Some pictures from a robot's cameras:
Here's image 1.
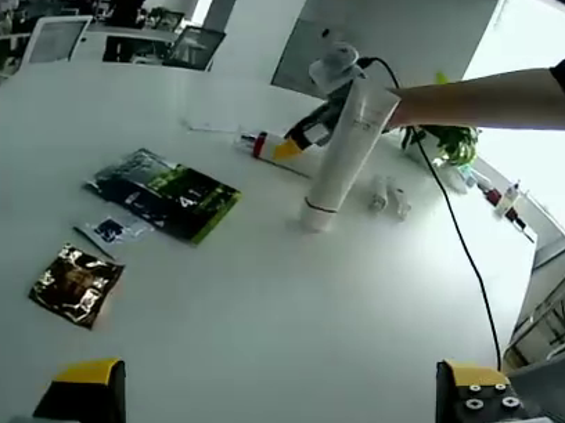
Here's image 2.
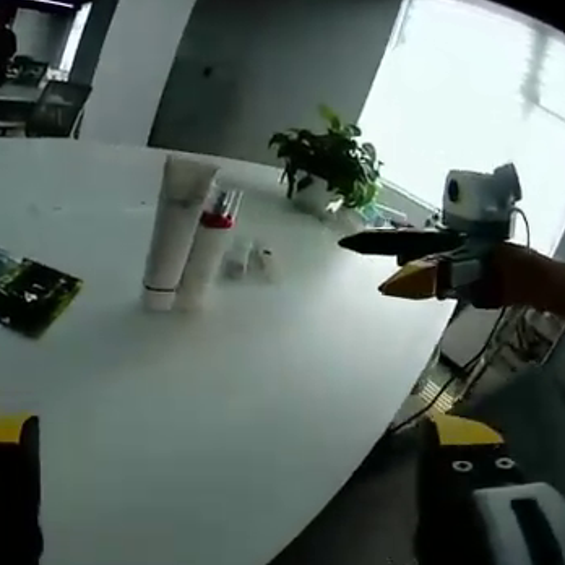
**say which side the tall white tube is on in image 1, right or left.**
Right

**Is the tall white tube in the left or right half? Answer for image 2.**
Left

